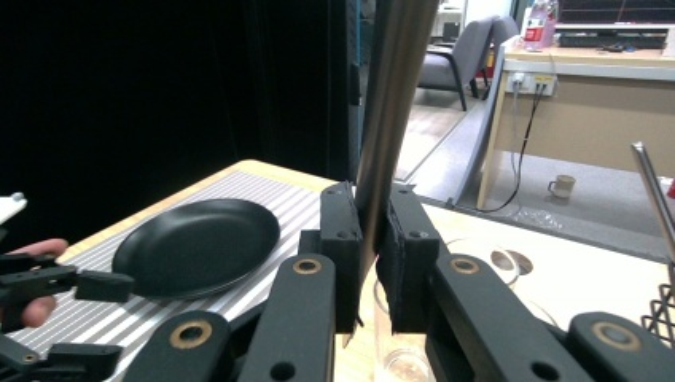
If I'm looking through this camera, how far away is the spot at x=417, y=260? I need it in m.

0.08 m.

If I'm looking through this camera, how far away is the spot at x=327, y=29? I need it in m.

1.34 m.

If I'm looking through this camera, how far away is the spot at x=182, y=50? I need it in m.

1.26 m.

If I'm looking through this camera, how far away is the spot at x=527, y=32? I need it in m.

1.44 m.

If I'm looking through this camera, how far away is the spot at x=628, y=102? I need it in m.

1.24 m.

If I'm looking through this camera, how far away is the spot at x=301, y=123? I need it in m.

1.60 m.

